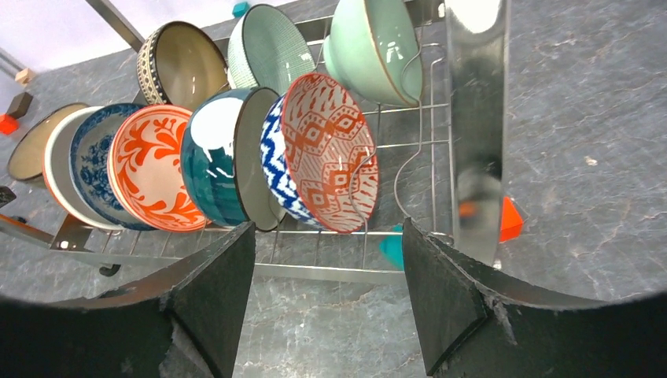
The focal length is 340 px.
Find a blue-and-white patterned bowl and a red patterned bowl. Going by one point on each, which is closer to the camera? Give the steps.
Blue-and-white patterned bowl: at (281, 184), depth ≈ 21.1 cm
Red patterned bowl: at (145, 151), depth ≈ 29.4 cm
Depths: 21.1 < 29.4
Closer to the camera: blue-and-white patterned bowl
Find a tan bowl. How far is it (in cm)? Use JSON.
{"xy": [182, 66], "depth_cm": 38.6}
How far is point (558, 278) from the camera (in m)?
0.24
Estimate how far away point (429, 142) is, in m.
0.33
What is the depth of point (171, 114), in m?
0.30
